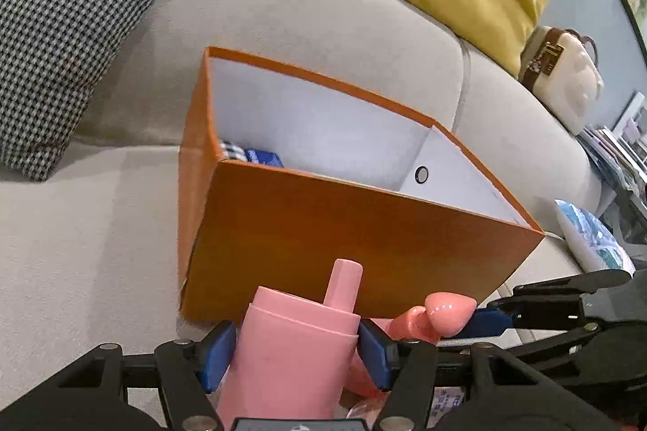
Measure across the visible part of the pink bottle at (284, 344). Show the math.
Real size ~ 4.4 cm
Edge pixels: (240, 330), (350, 366)
Apparent size = sqrt((350 - 240)**2 + (366 - 330)**2) = 116 px
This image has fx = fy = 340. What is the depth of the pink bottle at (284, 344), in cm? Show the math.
Distance from the camera = focal length * real size / apparent size = 340 * 4.4 / 116 = 12.9 cm
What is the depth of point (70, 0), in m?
0.165
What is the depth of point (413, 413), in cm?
6.3
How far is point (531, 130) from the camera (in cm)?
56.6
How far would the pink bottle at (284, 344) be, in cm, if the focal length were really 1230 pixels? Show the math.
Distance from the camera = focal length * real size / apparent size = 1230 * 4.4 / 116 = 46.7 cm
